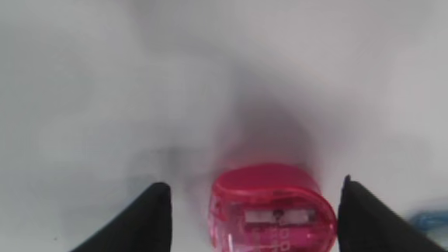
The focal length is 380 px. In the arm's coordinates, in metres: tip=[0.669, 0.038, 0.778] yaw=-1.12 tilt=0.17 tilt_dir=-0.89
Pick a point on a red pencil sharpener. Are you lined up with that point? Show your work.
Red pencil sharpener: at (273, 226)
Where the gripper would land: (256, 209)
Gap right in the image ~ 0.005 m
Gap up in the image ~ -0.004 m
Image right, in the arm's axes = (cos(yaw), sin(yaw)) = (cos(-1.12), sin(-1.12)) = (0.436, -0.900)
Image up, in the arm's axes = (-sin(yaw), cos(yaw)) = (0.900, 0.436)
Move = gap right * image right + gap up * image up = 0.005 * (0.436, -0.900) + (-0.004) * (0.900, 0.436) = (-0.001, -0.006) m
Goal = tip + move = (0.669, 0.038) + (-0.001, -0.006) = (0.668, 0.032) m
Length of the move = sqrt((-0.001)**2 + (-0.006)**2) = 0.006 m
Lined up (within 0.02 m)? 0.006 < 0.02, so yes
